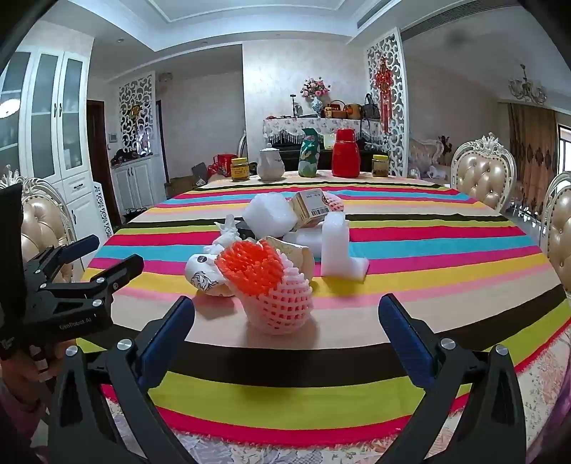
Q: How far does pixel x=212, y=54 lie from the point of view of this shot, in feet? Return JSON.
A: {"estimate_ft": 8.1}
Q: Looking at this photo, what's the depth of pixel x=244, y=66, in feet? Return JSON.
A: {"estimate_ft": 7.7}
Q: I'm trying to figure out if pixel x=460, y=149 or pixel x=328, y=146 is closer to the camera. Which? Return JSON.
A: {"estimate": "pixel x=460, y=149"}
